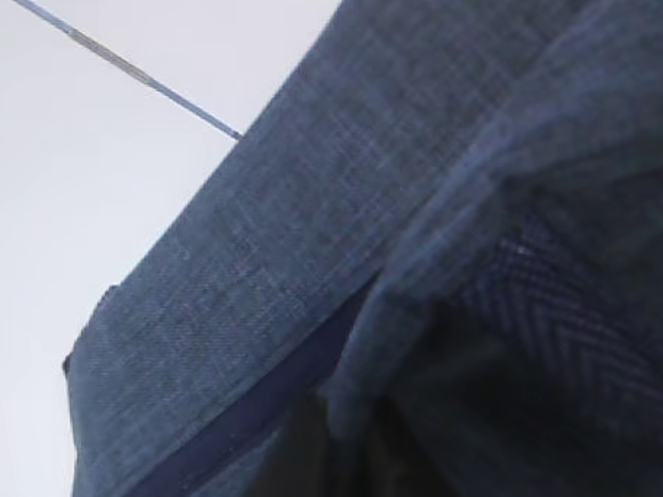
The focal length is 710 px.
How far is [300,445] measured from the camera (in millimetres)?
98

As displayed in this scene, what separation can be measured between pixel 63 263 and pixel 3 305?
0.03 metres

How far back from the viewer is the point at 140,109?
34.1 centimetres

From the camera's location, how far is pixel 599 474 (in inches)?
4.94

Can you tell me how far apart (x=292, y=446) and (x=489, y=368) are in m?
0.04

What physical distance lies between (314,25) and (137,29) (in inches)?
3.62

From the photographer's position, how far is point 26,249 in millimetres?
330

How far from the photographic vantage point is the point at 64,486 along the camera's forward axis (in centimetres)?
38.5

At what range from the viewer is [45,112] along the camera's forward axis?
0.32 metres

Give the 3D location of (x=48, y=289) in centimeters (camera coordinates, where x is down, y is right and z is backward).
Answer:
(2.0, -13.4, -34.0)

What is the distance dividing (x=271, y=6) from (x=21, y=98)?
12.7 cm

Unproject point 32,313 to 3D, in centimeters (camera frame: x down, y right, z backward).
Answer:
(3.1, -14.2, -34.0)

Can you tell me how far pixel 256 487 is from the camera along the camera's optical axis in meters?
0.09

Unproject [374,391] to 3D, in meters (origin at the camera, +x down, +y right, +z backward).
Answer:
(0.022, 0.007, -0.110)

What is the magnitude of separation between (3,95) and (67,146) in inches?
1.32

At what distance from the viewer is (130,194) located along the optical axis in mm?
348

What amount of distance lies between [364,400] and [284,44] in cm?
29.1

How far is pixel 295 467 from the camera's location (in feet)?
0.30
